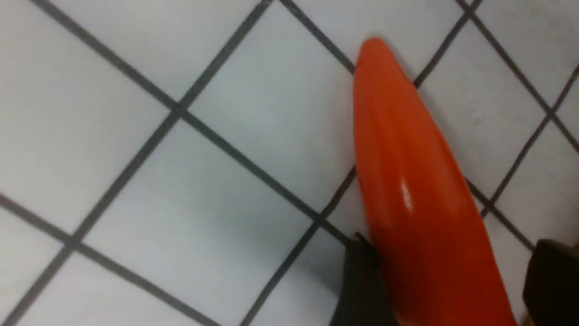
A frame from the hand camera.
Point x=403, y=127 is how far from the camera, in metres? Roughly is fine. Around 0.11 m.
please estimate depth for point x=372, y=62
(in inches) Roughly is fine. Around 5 in.
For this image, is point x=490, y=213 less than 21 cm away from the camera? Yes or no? Yes.
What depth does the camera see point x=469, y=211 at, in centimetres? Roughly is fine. Around 11 cm.
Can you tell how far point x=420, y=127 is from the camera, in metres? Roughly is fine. Around 0.11 m.
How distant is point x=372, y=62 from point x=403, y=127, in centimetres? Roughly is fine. Around 2 cm.
